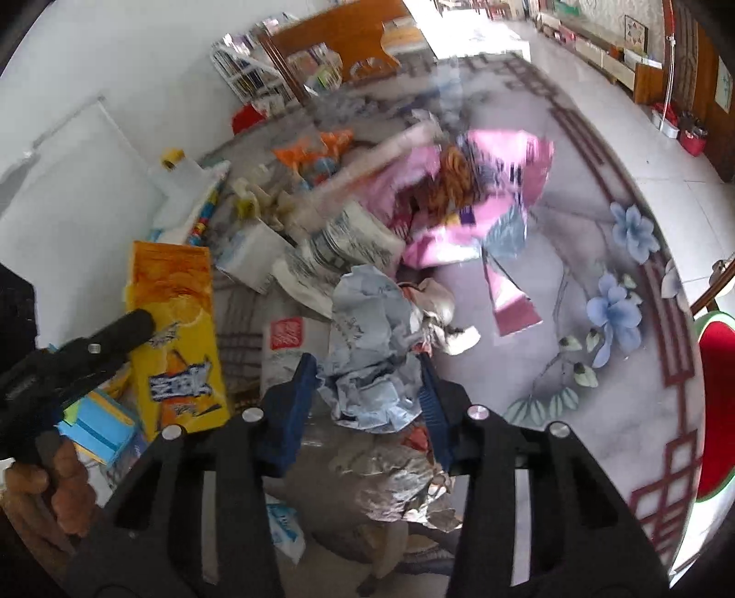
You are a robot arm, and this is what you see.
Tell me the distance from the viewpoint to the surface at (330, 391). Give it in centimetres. About 11.8 cm from the camera.
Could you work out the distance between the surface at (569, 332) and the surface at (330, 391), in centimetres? Roughly 17.0 cm.
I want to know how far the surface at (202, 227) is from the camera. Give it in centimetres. Its depth is about 42.5 cm.
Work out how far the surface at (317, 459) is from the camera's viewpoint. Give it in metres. 0.195 m or so.
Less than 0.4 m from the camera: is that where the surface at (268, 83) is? nope
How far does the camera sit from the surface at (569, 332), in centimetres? Roughly 16.5 cm from the viewpoint.
